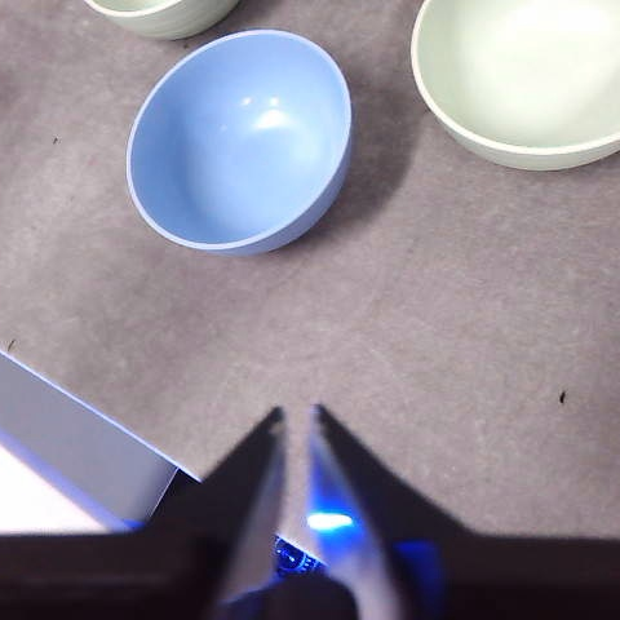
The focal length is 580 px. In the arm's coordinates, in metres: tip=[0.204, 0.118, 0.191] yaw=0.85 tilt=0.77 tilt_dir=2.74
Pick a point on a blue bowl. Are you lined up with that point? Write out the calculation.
Blue bowl: at (239, 155)
Spot straight below the gripper: (399, 479)
Gap right in the picture ≈ -0.095 m
Gap up in the picture ≈ 0.208 m
Picture right, in the arm's axes = (cos(yaw), sin(yaw)) = (cos(0.85), sin(0.85)) = (0.660, 0.751)
Picture up, in the arm's axes = (-sin(yaw), cos(yaw)) = (-0.751, 0.660)
Move = gap right × picture right + gap up × picture up = -0.095 × (0.660, 0.751) + 0.208 × (-0.751, 0.660) = (-0.219, 0.066) m
New position = tip + move = (0.204, 0.118) + (-0.219, 0.066) = (-0.015, 0.184) m
Length of the move = √((-0.219)² + 0.066²) = 0.229 m
Lined up (within 0.02 m)? 0.229 ≥ 0.02, so no
